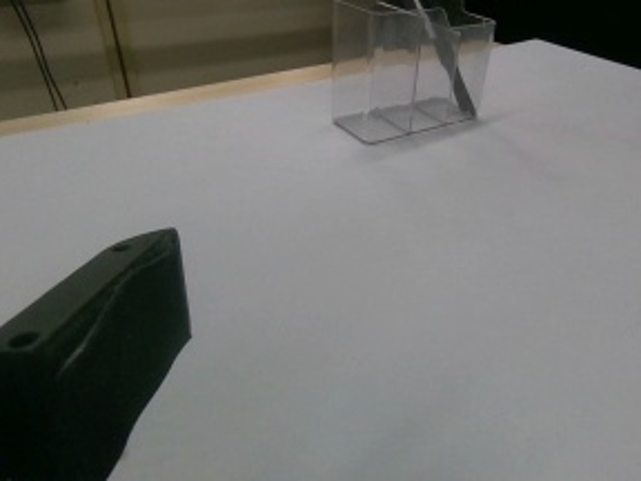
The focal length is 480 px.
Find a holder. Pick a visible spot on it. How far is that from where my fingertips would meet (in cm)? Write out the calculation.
Where the fingertips would meet: pixel (409, 246), depth ≈ 11.4 cm
Holder: pixel (408, 63), depth ≈ 36.4 cm
Forward = object depth - fingertip depth = 36.4 - 11.4 = 25.0 cm
Right of the fingertips ≈ 2.1 cm
Down from the fingertips ≈ -12.1 cm
Straight-line distance = √(forward² + right² + down²) = √(25.0² + 2.1² + (-12.1)²) = 27.9 cm
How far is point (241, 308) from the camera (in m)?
0.23
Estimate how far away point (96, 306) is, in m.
0.07
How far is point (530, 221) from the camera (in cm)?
30.8
